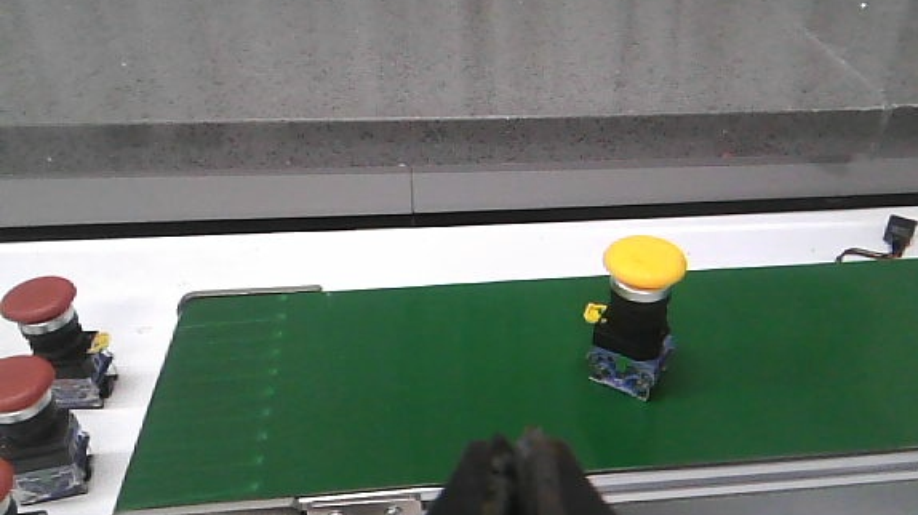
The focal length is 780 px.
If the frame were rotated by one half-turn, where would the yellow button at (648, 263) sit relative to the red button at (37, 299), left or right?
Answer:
left
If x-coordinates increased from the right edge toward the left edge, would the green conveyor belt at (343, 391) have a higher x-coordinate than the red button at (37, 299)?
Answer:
no
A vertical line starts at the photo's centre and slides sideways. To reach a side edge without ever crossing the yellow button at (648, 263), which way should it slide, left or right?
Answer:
left
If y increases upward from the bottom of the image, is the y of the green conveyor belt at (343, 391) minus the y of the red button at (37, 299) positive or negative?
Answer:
negative
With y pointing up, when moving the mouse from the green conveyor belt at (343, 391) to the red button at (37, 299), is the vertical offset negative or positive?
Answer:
positive
